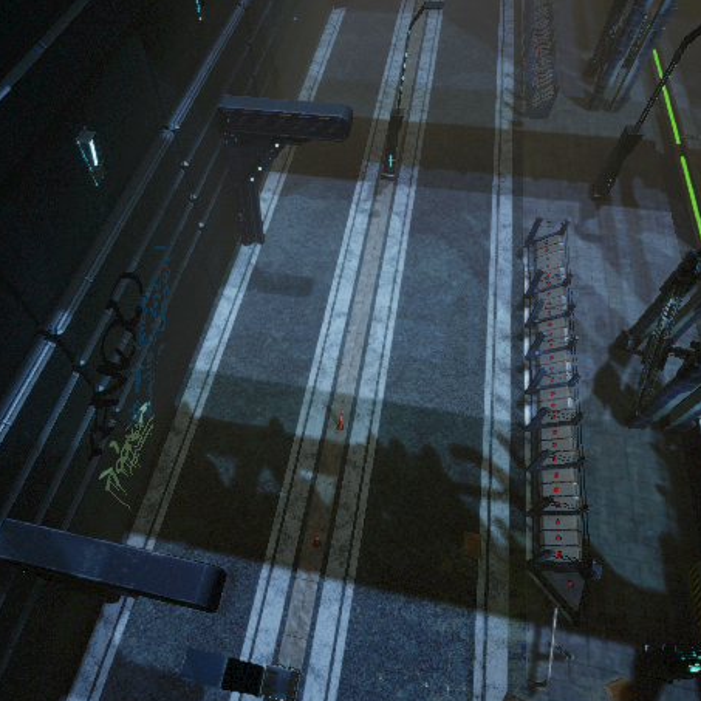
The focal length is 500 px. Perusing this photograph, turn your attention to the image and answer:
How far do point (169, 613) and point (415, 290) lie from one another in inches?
470

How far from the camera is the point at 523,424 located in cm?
1414

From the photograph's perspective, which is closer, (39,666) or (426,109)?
(39,666)

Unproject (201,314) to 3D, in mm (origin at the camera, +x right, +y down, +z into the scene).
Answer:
(-4681, -1077, 15180)

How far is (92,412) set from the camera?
9.27 m

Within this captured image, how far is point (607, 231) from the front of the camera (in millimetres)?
18757

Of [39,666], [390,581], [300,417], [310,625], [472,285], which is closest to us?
[39,666]

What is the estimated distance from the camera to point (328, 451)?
43.7 feet

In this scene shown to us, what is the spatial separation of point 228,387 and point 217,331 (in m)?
2.14

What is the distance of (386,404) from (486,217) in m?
8.72

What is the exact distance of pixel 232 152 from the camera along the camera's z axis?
48.6ft

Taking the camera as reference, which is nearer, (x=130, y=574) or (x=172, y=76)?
(x=130, y=574)

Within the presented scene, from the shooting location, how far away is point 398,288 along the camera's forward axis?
55.3ft

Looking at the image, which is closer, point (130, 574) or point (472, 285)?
point (130, 574)

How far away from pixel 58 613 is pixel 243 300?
10.3 meters

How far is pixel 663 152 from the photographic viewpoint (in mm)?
23035

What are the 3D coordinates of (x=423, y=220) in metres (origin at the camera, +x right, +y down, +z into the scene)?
(2.50, -4.60, 18.82)

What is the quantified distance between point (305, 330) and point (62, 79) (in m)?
9.41

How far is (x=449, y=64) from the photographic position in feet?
82.3

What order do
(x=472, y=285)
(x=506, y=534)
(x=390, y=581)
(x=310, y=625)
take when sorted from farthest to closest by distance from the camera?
1. (x=472, y=285)
2. (x=506, y=534)
3. (x=390, y=581)
4. (x=310, y=625)

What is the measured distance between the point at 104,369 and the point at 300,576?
658 centimetres

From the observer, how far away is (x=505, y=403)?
14514 mm

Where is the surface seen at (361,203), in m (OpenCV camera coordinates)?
(0.29, -5.40, 19.24)
